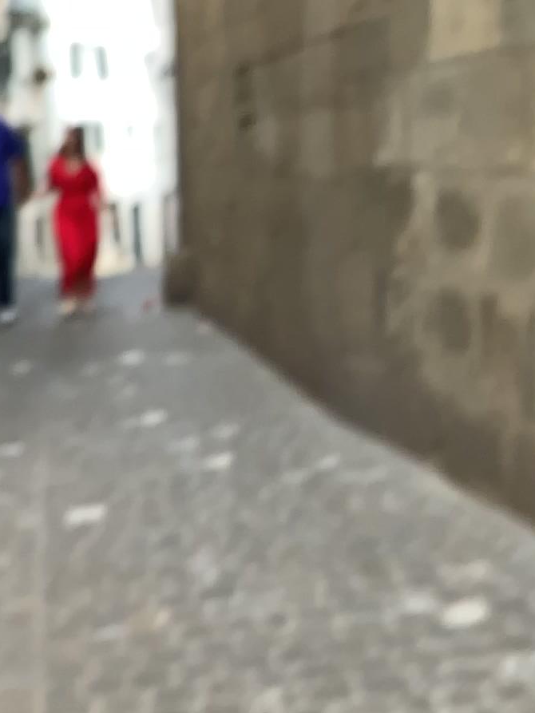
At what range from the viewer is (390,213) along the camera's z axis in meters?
4.64

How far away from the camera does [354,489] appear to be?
14.1 feet

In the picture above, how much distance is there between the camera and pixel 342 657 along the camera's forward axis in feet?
9.86

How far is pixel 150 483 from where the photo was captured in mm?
4600

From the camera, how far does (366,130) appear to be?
4.82 m

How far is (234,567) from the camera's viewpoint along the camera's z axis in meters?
3.65

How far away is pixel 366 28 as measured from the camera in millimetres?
4781

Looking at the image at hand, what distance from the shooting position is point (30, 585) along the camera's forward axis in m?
3.63

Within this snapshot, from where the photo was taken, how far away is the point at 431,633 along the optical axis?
3.10 metres
